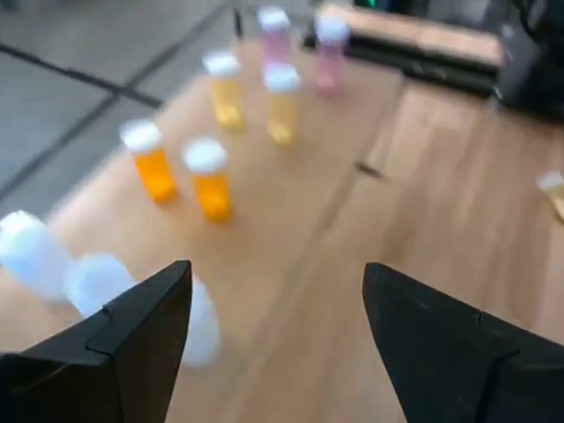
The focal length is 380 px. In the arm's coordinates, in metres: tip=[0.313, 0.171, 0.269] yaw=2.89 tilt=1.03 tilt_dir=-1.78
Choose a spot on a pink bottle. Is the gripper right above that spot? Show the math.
Pink bottle: at (333, 31)
Going straight down, the gripper lands: below the picture
Error right in the picture ≈ 0.059 m
Error up in the picture ≈ 0.284 m
Picture right, in the arm's axes = (cos(yaw), sin(yaw)) = (cos(2.89), sin(2.89)) = (-0.969, 0.249)
Picture up, in the arm's axes = (-sin(yaw), cos(yaw)) = (-0.249, -0.969)
Move = error right · picture right + error up · picture up = 0.059 · (-0.969, 0.249) + 0.284 · (-0.249, -0.969) = (-0.128, -0.261) m
Goal = tip + move = (0.313, 0.171) + (-0.128, -0.261) = (0.185, -0.090) m
Length of the move = √((-0.128)² + (-0.261)²) = 0.291 m
Lined up (within 0.02 m)? 0.291 ≥ 0.02, so no
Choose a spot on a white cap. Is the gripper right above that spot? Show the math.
White cap: at (205, 154)
Going straight down, the gripper lands: below the picture
Error right in the picture ≈ -0.046 m
Error up in the picture ≈ 0.133 m
Picture right, in the arm's axes = (cos(yaw), sin(yaw)) = (cos(2.89), sin(2.89)) = (-0.969, 0.249)
Picture up, in the arm's axes = (-sin(yaw), cos(yaw)) = (-0.249, -0.969)
Move = error right · picture right + error up · picture up = -0.046 · (-0.969, 0.249) + 0.133 · (-0.249, -0.969) = (0.011, -0.140) m
Goal = tip + move = (0.313, 0.171) + (0.011, -0.140) = (0.324, 0.031) m
Length of the move = √(0.011² + (-0.140)²) = 0.140 m
Lined up (within 0.02 m)? 0.140 ≥ 0.02, so no
